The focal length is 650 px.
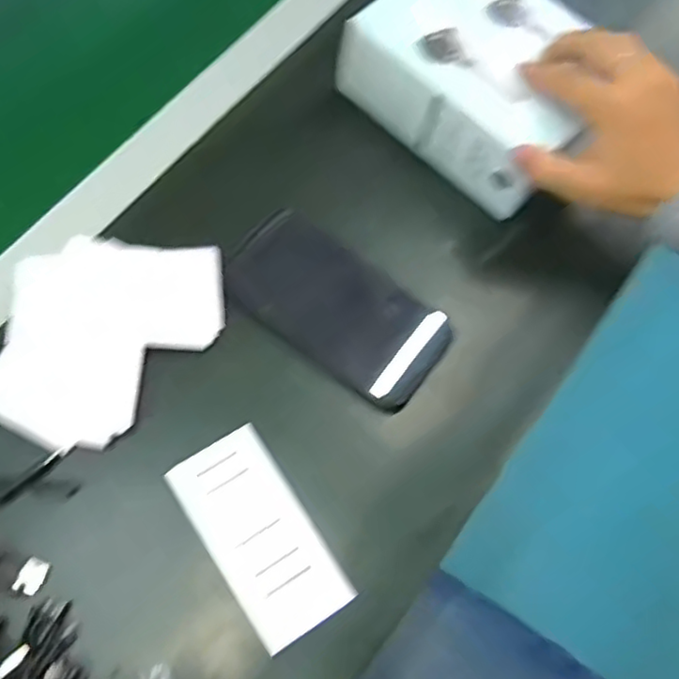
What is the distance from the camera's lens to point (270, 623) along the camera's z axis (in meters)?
0.349

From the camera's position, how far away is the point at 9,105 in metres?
0.739

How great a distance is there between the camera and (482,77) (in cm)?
44.6

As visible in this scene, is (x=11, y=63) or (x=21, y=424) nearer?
(x=21, y=424)

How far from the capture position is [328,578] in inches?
14.28

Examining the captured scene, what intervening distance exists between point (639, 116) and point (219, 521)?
0.341m

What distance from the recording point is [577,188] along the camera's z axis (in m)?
0.417

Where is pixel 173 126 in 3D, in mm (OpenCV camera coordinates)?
(-122, -154, 480)

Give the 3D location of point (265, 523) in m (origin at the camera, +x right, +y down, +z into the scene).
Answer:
(-0.044, 0.108, 0.369)

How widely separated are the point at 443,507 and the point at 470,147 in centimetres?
24.1

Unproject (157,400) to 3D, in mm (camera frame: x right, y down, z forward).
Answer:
(-113, 39, 392)

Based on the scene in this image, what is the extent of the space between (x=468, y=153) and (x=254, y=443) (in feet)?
0.805

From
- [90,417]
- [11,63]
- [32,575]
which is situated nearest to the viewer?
[32,575]

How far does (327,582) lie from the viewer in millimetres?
361

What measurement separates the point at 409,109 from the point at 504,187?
8.4 centimetres

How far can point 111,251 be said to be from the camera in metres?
0.412

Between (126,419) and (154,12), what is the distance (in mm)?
547

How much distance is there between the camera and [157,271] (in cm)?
41.3

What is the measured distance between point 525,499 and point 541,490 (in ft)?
0.052

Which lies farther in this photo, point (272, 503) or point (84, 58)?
point (84, 58)

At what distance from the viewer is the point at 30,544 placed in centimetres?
35.1

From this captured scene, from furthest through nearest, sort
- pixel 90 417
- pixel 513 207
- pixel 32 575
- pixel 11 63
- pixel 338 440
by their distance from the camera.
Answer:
1. pixel 11 63
2. pixel 513 207
3. pixel 338 440
4. pixel 90 417
5. pixel 32 575

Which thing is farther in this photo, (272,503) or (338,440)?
(338,440)
